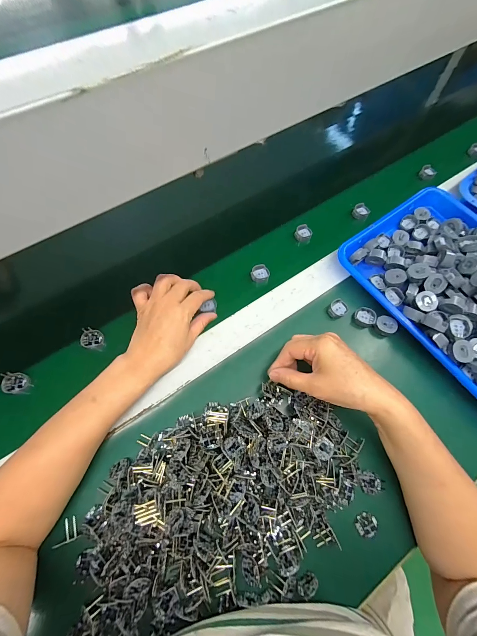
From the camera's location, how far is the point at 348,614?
10.36 inches

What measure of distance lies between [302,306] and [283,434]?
0.18m

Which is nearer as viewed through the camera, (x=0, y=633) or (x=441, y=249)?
(x=0, y=633)

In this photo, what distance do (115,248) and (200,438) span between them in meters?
0.67

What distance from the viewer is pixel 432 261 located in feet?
1.32

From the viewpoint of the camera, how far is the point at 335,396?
0.941 ft

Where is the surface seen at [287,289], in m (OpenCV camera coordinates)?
(0.076, -0.044, 0.424)

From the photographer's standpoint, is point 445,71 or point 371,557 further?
point 445,71

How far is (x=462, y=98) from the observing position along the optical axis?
1311 millimetres

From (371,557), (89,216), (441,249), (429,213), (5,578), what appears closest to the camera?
(89,216)

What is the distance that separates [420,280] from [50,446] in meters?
0.50

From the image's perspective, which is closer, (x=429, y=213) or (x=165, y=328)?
(x=165, y=328)

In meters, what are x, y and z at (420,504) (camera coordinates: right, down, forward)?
(0.192, 0.197, 0.292)

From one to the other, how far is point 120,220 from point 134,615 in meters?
0.79

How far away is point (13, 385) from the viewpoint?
0.36 m

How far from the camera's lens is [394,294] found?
1.337 ft

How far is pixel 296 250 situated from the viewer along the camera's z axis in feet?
1.57

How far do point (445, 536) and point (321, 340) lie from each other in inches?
8.95

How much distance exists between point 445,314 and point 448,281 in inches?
1.75

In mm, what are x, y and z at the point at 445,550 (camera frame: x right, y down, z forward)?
(208, 233, 278)

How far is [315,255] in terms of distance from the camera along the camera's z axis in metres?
0.48

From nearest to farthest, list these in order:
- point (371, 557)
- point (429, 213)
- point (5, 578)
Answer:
point (5, 578) < point (371, 557) < point (429, 213)

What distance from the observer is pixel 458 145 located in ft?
1.90
